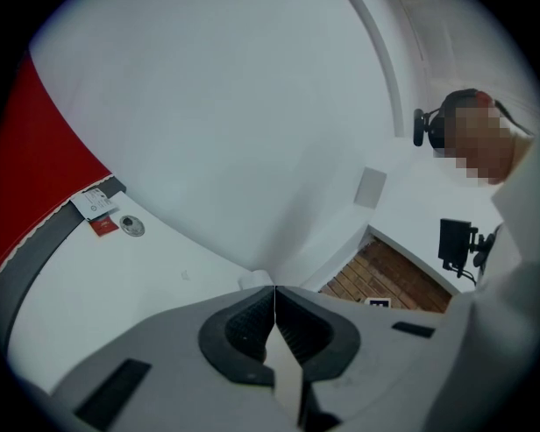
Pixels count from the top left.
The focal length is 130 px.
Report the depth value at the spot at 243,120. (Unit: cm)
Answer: 36.6 cm
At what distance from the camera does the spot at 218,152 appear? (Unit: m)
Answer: 0.384 m
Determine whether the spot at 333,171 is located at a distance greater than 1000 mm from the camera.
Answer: no
